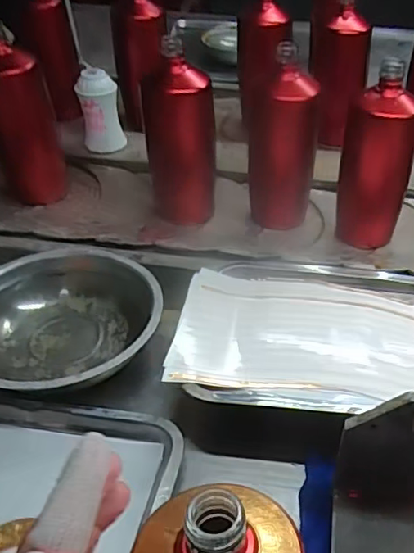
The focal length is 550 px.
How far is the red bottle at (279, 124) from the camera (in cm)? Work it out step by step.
Endpoints: (287, 40), (275, 230)
Physical size ≈ 22.6 cm
Size in the image = √((287 − 275)² + (230 − 40)²) = 190 px
Distance = focal length × physical size ÷ size in the image = 550 × 22.6 ÷ 190 = 65.4 cm
